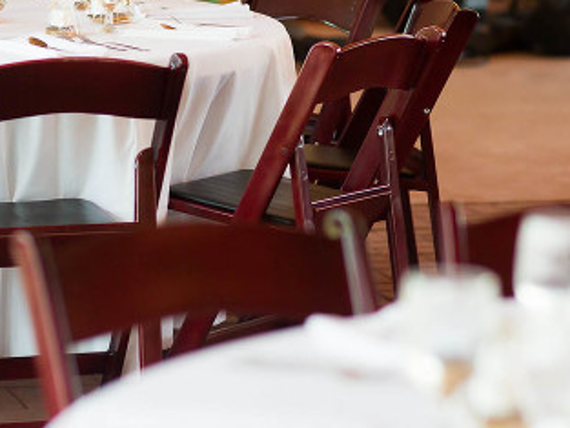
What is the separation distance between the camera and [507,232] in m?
2.04

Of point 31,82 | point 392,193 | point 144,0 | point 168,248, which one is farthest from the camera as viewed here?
point 144,0

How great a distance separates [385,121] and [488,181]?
8.11 ft

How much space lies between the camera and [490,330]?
57.3 inches

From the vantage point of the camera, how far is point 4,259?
3.26m

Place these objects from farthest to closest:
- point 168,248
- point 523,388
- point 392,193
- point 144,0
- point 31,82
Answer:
point 144,0 > point 392,193 > point 31,82 > point 168,248 > point 523,388

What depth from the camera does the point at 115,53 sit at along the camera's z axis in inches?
141

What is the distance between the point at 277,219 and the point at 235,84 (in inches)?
12.8

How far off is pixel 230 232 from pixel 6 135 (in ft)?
5.30

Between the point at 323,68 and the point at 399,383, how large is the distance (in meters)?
1.71

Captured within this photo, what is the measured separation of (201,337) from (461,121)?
157 inches

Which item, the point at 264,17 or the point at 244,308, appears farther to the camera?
the point at 264,17

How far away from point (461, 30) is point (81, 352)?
1.13 metres

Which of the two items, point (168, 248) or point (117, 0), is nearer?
point (168, 248)

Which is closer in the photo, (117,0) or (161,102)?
(161,102)

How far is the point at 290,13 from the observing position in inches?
189

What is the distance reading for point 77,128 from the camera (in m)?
3.55

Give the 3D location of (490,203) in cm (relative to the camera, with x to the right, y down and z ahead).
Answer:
(70, -4, 576)

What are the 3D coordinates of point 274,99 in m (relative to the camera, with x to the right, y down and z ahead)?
(-0.02, -0.26, 3.85)

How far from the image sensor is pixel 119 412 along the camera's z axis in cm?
151

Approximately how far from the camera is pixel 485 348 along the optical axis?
1446 mm

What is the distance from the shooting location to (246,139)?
12.7 feet

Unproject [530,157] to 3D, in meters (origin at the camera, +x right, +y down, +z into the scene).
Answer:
(0.95, -0.22, 6.57)
